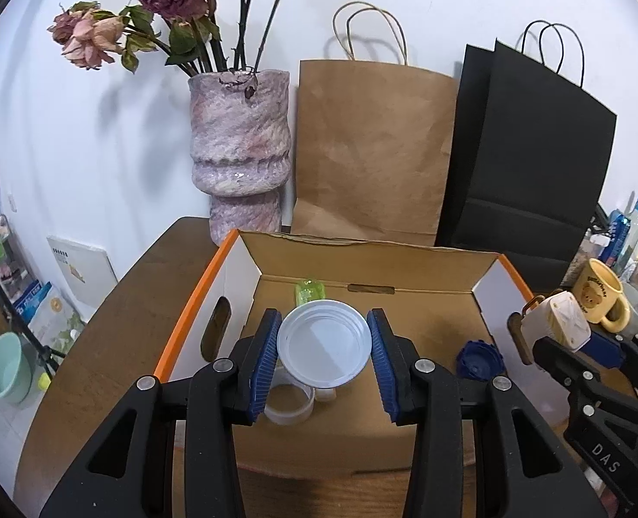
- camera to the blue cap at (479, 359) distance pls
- 22.0 cm
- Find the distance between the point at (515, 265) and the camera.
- 30.2 cm
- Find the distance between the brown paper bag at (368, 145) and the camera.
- 29.4 cm
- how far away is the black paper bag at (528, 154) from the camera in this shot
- 22.2 cm
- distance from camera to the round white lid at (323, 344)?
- 10.3 cm
